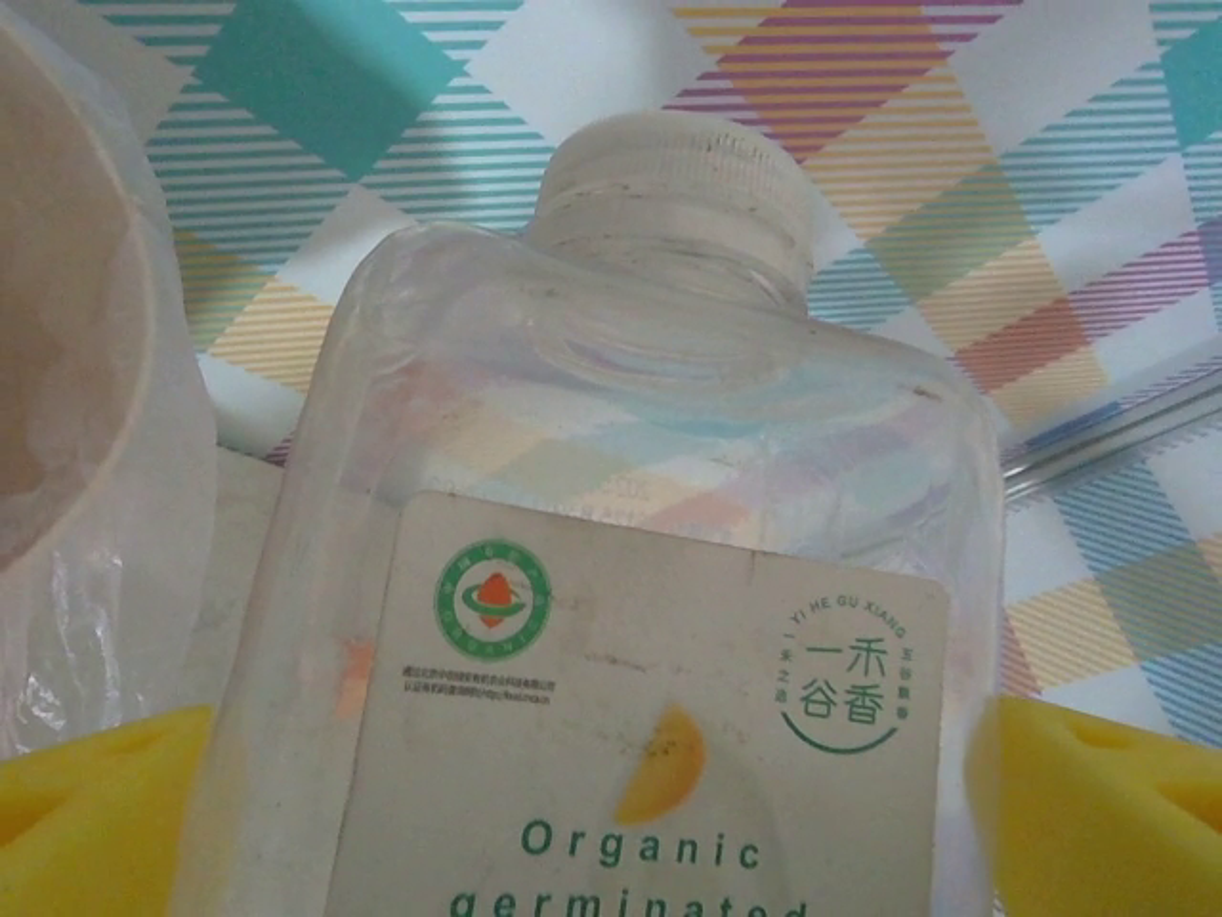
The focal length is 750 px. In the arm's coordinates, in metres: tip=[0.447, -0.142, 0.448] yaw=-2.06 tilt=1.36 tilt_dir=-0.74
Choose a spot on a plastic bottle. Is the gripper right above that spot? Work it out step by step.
Plastic bottle: pixel (684, 667)
Where the gripper would land: (606, 744)
Error right in the picture ≈ -0.012 m (as if seen from straight overhead; perspective puts the point's pixel right of the landing spot)
Error up in the picture ≈ -0.002 m
Picture right, in the arm's axes = (cos(yaw), sin(yaw)) = (cos(-2.06), sin(-2.06)) = (-0.470, -0.883)
Picture up, in the arm's axes = (-sin(yaw), cos(yaw)) = (0.883, -0.470)
Move = error right * picture right + error up * picture up = -0.012 * (-0.470, -0.883) + (-0.002) * (0.883, -0.470) = (0.004, 0.012) m
Goal = tip + move = (0.447, -0.142) + (0.004, 0.012) = (0.451, -0.130) m
Length of the move = sqrt(0.004^2 + 0.012^2) = 0.013 m
Lined up (within 0.02 m)? 0.013 < 0.02, so yes
